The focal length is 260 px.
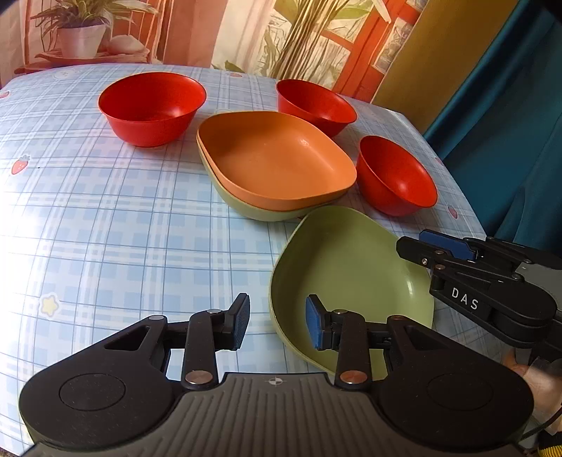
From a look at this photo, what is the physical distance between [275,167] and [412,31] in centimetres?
47.8

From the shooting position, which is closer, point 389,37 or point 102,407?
point 102,407

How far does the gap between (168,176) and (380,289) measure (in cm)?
20.9

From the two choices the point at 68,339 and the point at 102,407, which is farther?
the point at 68,339

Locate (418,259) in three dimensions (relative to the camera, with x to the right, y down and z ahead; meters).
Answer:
(0.104, 0.018, 0.172)

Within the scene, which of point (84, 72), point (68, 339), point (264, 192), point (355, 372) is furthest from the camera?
point (84, 72)

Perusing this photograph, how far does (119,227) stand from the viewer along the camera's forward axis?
175mm

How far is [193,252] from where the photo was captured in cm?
18.6

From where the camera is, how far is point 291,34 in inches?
16.03

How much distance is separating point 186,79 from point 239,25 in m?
0.283

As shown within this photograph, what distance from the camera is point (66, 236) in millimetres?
155

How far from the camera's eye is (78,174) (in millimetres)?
187

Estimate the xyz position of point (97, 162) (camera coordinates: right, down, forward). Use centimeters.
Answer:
(-17.2, -6.9, 20.1)

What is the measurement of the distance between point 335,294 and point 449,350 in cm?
13.2

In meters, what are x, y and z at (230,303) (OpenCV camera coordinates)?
(-0.032, 0.047, 0.172)

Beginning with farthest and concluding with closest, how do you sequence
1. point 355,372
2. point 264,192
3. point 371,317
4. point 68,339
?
point 264,192, point 371,317, point 68,339, point 355,372

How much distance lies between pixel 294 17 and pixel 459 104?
0.479m

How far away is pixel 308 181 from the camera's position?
257mm

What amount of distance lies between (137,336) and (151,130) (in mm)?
181

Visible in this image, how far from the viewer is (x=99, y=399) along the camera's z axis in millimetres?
41

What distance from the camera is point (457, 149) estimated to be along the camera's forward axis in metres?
0.486

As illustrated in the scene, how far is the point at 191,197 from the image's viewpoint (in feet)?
0.696

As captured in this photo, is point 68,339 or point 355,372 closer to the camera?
point 355,372
